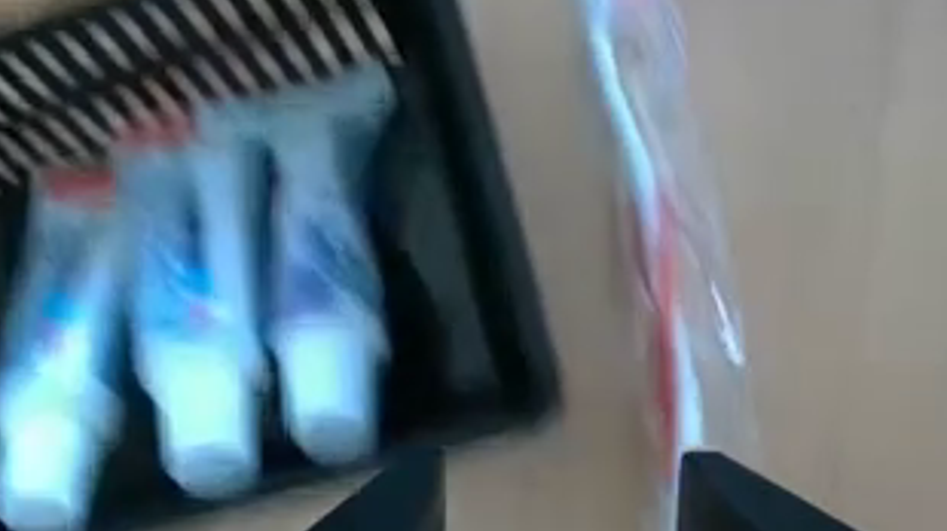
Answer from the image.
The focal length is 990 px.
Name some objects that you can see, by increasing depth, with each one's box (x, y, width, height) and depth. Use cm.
- toothpaste tube: [266, 67, 128, 400]; 19.1 cm
- toothpaste tube: [119, 140, 147, 357]; 19.9 cm

